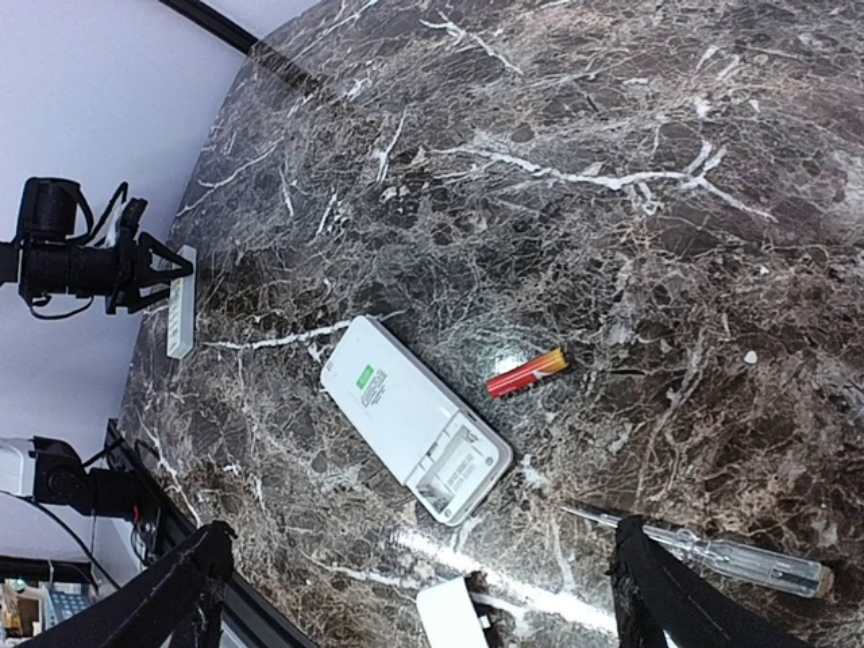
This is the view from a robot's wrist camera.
- When packing items in order from the camera's right side to its left side, would the gripper be packed after the red battery @ column 550, row 363?
= yes
- Seen from the camera, to align the gripper with the red battery @ column 550, row 363, should I move the gripper left or right?
= right
